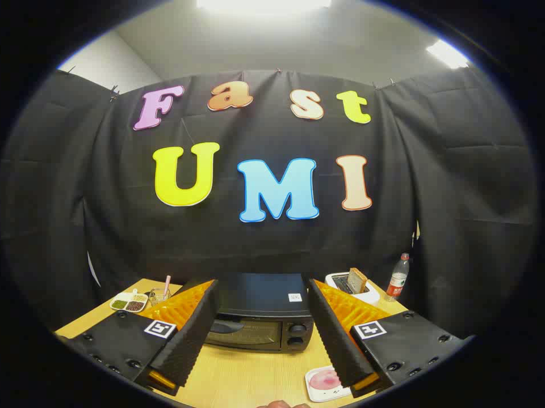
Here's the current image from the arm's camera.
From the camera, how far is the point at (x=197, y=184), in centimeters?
72.0 centimetres.
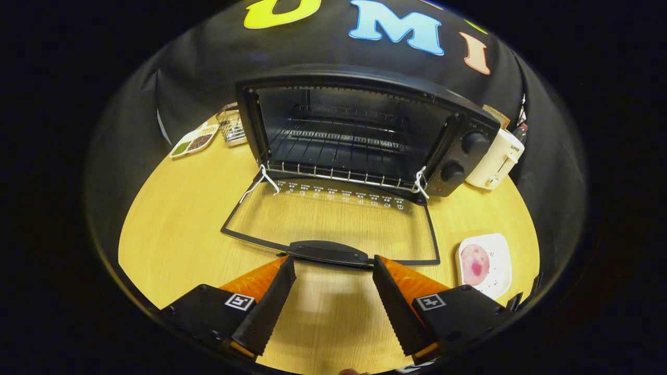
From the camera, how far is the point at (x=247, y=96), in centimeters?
15.5 centimetres.
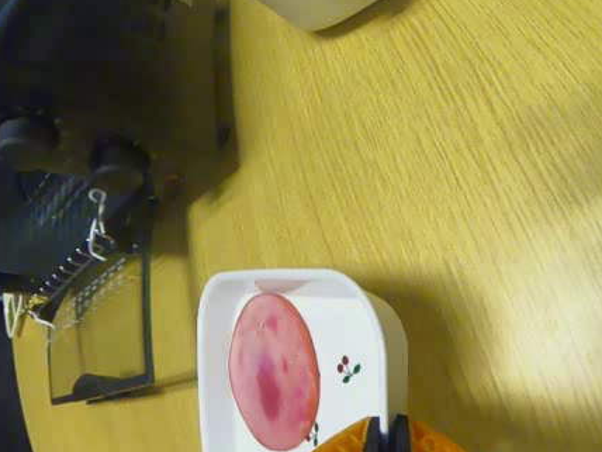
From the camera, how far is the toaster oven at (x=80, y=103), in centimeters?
24.3 centimetres.
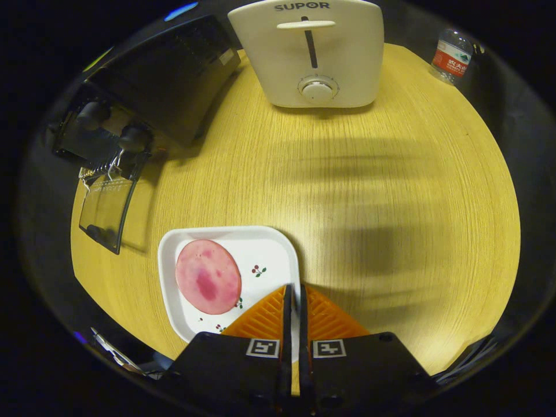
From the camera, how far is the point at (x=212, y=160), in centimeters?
20.5 centimetres.
